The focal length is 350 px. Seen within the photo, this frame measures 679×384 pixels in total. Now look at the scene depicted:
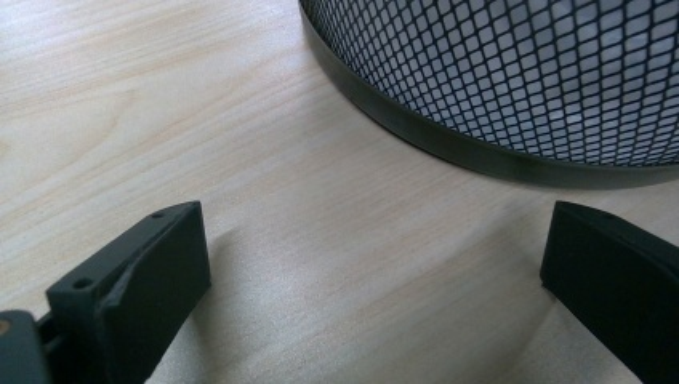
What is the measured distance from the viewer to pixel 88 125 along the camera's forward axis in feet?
0.536

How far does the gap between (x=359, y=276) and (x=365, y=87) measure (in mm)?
78

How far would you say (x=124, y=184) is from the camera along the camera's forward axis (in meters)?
0.149

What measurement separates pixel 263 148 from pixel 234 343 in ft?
0.270

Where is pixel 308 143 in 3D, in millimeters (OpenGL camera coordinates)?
(-14, 22, -161)

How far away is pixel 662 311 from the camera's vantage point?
0.236 ft

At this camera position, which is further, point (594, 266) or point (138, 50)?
point (138, 50)

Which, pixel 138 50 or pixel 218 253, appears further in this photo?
pixel 138 50

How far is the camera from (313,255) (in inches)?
5.36

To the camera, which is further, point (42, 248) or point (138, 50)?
point (138, 50)

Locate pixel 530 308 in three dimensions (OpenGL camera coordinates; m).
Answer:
(0.072, -0.044, -0.128)

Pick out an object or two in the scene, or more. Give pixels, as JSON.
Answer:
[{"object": "black mesh bin", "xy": [521, 72]}]

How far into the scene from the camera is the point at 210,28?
197 mm

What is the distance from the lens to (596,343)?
0.407 feet

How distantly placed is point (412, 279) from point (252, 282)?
61 mm

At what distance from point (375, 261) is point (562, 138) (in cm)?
8.6

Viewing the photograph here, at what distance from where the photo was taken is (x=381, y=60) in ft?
0.466

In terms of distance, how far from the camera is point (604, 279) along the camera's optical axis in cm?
8.4
